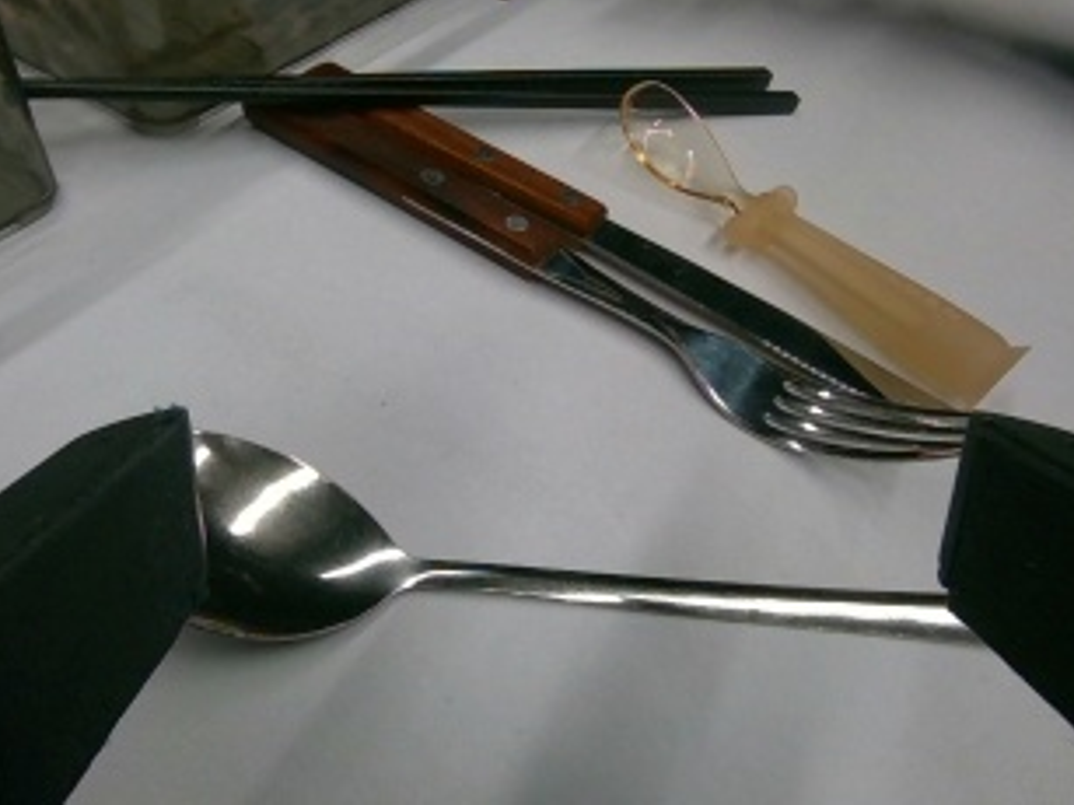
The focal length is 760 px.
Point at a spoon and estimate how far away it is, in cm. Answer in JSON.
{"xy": [932, 341], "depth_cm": 18.4}
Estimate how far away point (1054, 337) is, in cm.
21.4
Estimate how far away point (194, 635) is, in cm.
12.9
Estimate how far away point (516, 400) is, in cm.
17.1
